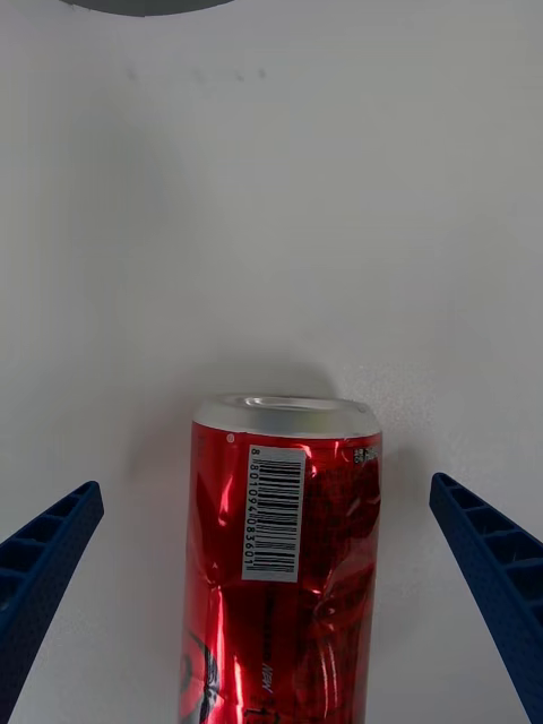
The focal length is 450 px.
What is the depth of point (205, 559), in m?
0.108
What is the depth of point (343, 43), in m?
0.156
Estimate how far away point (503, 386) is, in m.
0.154
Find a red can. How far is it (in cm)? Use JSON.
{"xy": [283, 566], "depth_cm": 10.3}
